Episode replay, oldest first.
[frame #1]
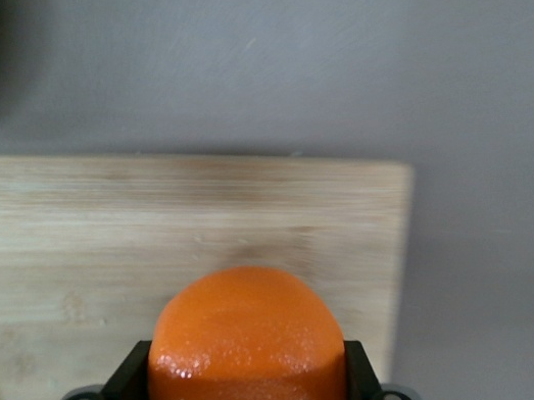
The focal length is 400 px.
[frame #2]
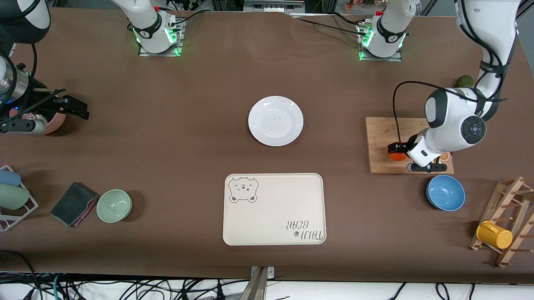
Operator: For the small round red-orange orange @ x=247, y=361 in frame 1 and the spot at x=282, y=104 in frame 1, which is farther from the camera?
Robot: The spot at x=282, y=104 in frame 1
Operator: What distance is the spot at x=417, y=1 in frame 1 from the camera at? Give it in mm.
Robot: 202 mm
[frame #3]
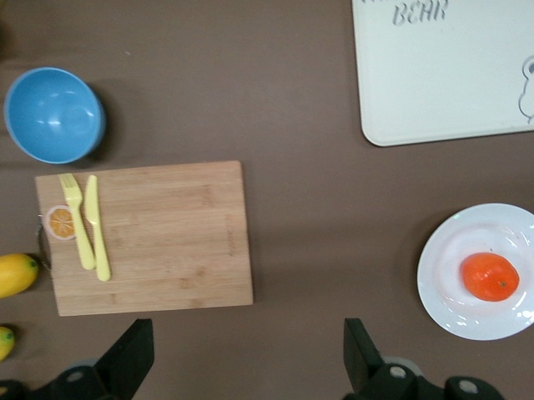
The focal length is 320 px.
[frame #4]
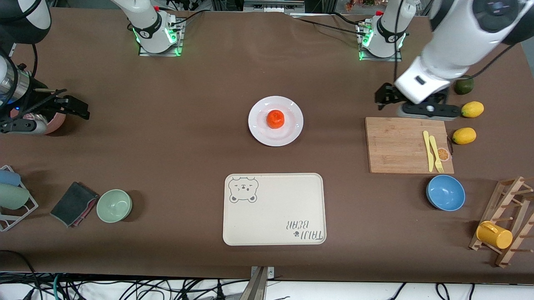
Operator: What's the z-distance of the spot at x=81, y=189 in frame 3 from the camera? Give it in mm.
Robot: 510 mm
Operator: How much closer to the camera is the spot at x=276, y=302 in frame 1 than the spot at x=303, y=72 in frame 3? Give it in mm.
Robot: 367 mm
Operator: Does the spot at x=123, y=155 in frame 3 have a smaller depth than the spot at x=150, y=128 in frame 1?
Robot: No
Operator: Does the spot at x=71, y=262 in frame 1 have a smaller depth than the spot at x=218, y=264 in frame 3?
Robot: Yes
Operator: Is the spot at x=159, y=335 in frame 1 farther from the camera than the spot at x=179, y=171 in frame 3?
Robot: No
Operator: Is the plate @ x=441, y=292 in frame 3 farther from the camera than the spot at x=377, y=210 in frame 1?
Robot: Yes
